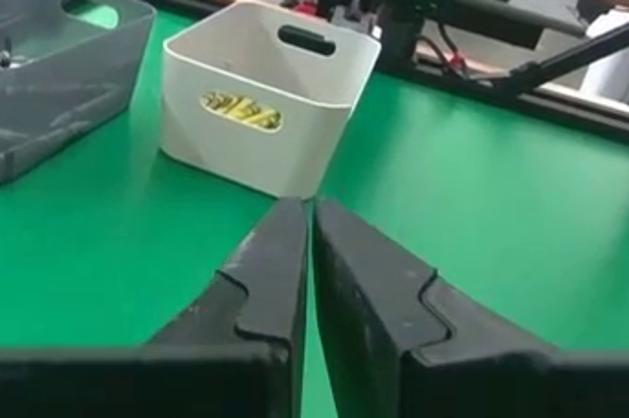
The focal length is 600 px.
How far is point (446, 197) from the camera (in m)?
0.473
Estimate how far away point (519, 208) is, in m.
0.484
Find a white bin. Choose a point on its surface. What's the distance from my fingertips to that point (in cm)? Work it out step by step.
Where the fingertips would meet: pixel (311, 224), depth ≈ 11.0 cm
White bin: pixel (261, 54), depth ≈ 57.2 cm
Forward = object depth - fingertip depth = 57.2 - 11.0 = 46.2 cm
Right of the fingertips ≈ -0.5 cm
Down from the fingertips ≈ -8.3 cm
Straight-line distance = sqrt(forward^2 + right^2 + down^2) = sqrt(46.2^2 + (-0.5)^2 + (-8.3)^2) = 46.9 cm
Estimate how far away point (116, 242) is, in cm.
33.7
